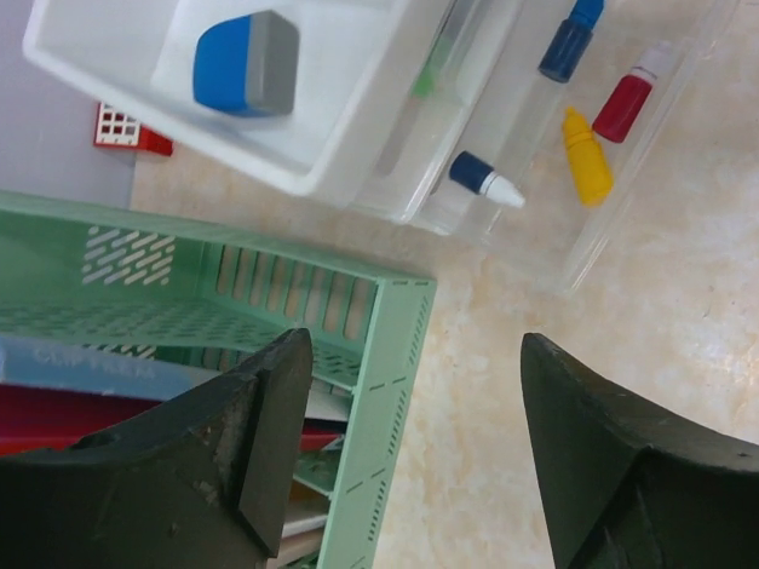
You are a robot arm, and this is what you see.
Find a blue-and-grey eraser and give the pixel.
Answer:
<245, 63>
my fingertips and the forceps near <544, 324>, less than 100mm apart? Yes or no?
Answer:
I'd need a view that shows the forceps, and this one doesn't.
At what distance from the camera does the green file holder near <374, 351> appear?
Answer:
372mm
